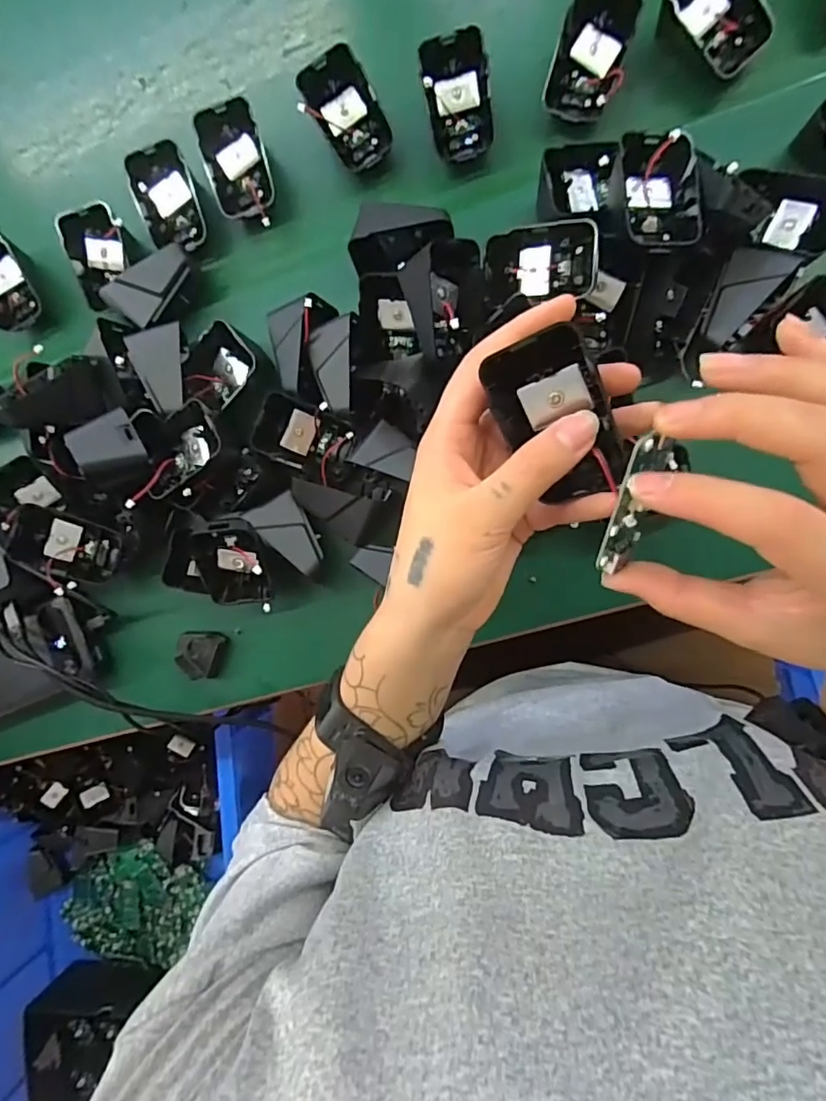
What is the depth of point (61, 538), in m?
0.398
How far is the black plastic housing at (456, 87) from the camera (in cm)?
38.6
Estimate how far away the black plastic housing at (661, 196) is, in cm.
32.9
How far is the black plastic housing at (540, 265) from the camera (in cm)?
34.6
